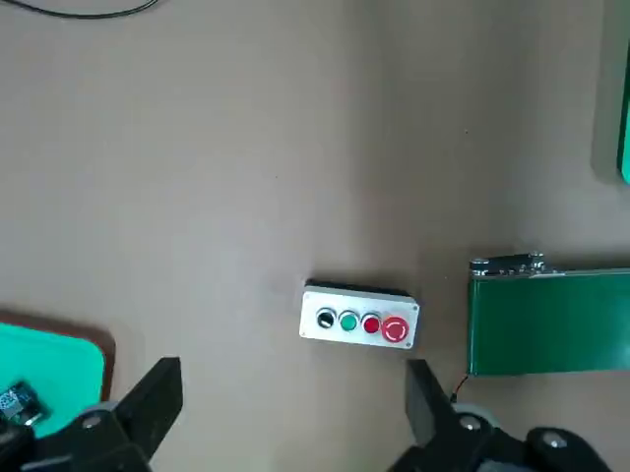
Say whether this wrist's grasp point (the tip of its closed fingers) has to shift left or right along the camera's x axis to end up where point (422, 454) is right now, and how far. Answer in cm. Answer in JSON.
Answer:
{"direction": "right", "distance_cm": 3.0}

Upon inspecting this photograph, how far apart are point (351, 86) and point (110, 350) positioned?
57.9 centimetres

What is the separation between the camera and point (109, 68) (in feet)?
1.852

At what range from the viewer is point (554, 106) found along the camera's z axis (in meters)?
0.578

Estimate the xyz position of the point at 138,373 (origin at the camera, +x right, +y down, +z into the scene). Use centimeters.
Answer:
(-30.2, 22.3, 64.2)

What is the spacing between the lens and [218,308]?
0.625 metres

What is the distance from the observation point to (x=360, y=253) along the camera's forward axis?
2.008 feet

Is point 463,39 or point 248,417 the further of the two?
point 248,417

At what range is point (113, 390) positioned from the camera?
64.7 cm

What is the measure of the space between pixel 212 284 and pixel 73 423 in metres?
0.533

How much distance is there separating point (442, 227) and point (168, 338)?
1.584ft

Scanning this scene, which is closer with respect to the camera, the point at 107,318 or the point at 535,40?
the point at 535,40

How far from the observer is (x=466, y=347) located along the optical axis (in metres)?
0.638

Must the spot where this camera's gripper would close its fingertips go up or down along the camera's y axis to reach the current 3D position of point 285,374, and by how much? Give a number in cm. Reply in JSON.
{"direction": "down", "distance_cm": 17.4}

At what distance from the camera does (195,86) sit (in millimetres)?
569

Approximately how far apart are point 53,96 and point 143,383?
0.623 meters

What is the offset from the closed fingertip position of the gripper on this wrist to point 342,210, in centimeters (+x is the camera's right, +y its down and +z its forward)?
(4.8, -9.9, 44.5)

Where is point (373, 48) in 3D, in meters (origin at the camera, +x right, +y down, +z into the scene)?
(0.084, -0.286, 0.563)

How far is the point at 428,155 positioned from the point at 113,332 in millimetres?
585

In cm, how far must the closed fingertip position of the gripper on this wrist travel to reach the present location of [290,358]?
50.6

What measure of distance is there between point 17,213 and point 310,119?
485 millimetres

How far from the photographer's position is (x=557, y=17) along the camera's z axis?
0.558m

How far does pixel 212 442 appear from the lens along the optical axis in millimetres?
663

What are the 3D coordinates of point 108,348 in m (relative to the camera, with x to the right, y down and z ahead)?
(-0.348, 0.180, 0.634)
